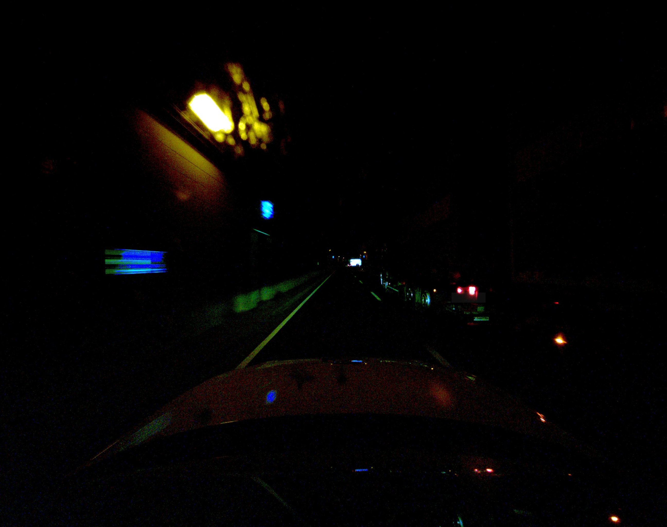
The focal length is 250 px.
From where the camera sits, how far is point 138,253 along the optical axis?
3349 millimetres

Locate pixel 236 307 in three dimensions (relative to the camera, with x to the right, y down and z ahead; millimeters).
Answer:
(-2615, 1142, 6406)

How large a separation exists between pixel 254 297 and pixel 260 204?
3.13 meters

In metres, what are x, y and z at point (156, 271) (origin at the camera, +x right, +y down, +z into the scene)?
(-2.70, 0.14, 3.72)

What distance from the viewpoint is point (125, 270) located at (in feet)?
10.3

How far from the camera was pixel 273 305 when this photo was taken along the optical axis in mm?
8248

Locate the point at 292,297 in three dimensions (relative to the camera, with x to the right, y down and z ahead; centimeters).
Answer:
(-183, 141, 1006)

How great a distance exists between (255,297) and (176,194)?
14.1 feet

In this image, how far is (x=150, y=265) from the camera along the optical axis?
3580mm

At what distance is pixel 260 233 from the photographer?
8.50 metres

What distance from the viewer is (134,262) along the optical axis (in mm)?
3296

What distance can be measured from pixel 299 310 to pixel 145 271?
5.14m

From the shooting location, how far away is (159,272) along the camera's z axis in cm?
374

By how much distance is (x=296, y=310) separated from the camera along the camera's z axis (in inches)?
318

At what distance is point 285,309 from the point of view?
823 cm
